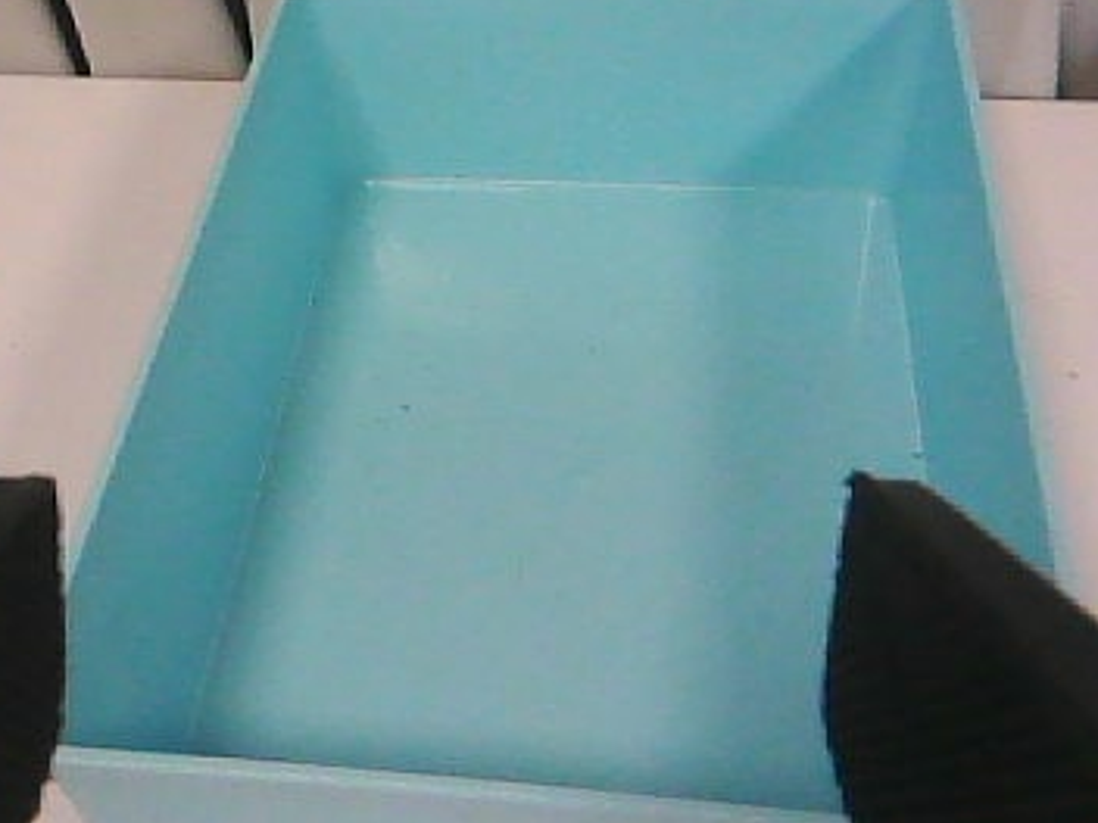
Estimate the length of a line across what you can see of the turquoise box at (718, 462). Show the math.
Physical size ≈ 23.1 cm
Endpoints: (136, 404), (1039, 494)
Apparent size = √((1039 − 136)² + (494 − 404)²) = 907 px
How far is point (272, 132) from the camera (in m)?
0.521
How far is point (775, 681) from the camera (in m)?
0.446
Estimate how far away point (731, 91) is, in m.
0.571
